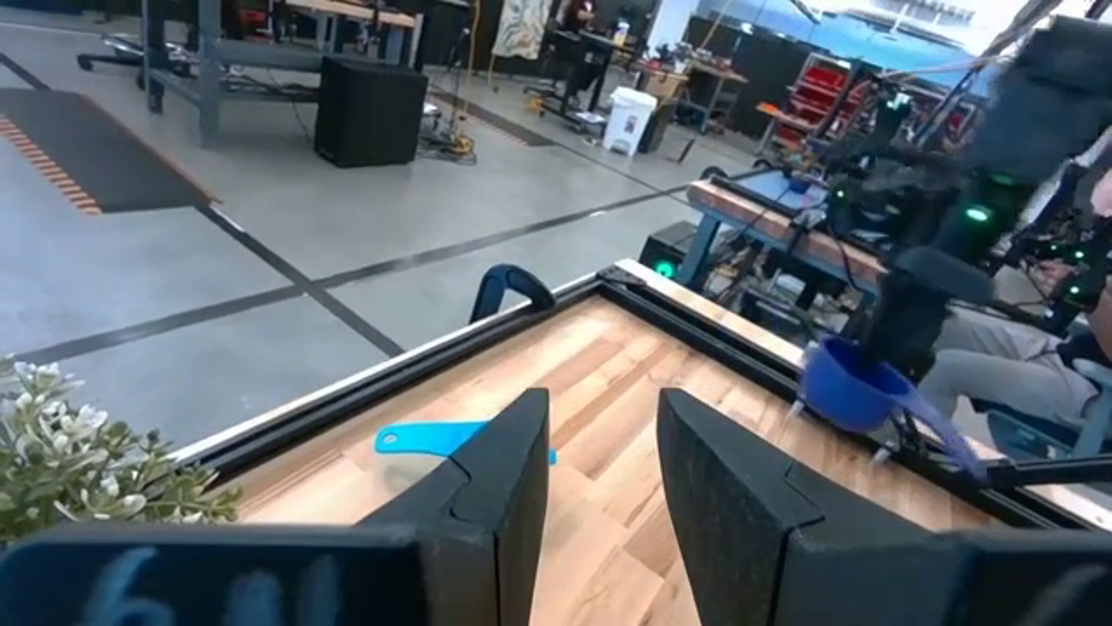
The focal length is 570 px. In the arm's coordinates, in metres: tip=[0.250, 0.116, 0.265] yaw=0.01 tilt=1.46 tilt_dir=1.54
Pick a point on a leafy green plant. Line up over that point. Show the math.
Leafy green plant: pixel (87, 472)
Spot straight below the gripper: below the image
Gap right in the image ≈ -0.120 m
Gap up in the image ≈ 0.025 m
Image right, in the arm's axes = (cos(yaw), sin(yaw)) = (cos(0.01), sin(0.01)) = (1.000, 0.010)
Image up, in the arm's axes = (-sin(yaw), cos(yaw)) = (-0.010, 1.000)
Move = gap right × image right + gap up × image up = -0.120 × (1.000, 0.010) + 0.025 × (-0.010, 1.000) = (-0.120, 0.024) m
Goal = tip + move = (0.250, 0.116) + (-0.120, 0.024) = (0.130, 0.140) m
Distance to move = √((-0.120)² + 0.024²) = 0.122 m
Lined up before moving (within 0.02 m)? 0.122 ≥ 0.02, so no
